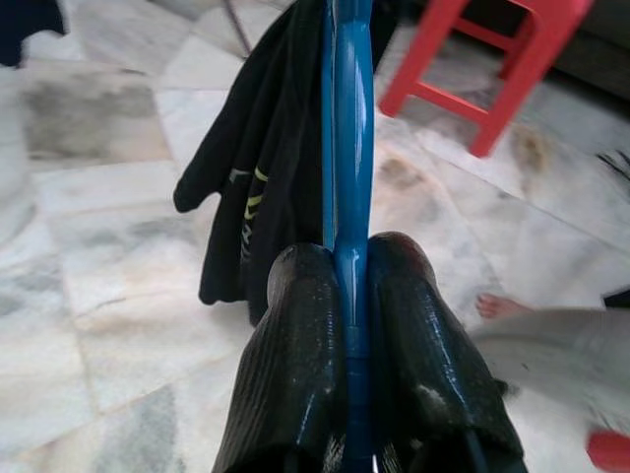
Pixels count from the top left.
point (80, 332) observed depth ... 774 millimetres
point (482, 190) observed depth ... 1061 millimetres
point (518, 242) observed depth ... 1012 millimetres
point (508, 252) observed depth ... 996 millimetres
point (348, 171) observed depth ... 89 millimetres
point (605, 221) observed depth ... 1077 millimetres
